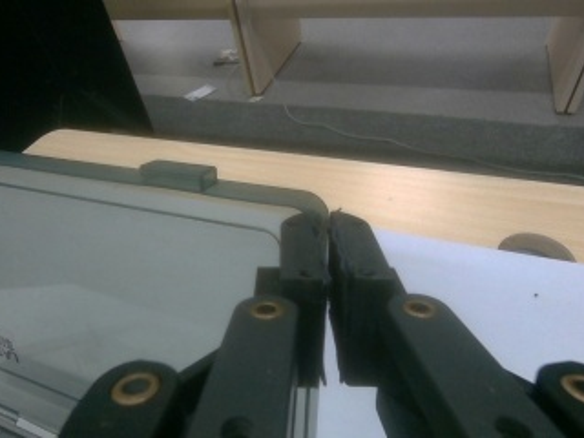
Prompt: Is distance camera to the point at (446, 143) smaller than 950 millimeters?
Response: no

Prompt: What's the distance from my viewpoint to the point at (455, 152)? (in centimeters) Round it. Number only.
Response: 138

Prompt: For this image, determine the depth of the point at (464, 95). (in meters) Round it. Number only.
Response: 1.60

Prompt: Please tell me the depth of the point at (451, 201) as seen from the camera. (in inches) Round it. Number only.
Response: 13

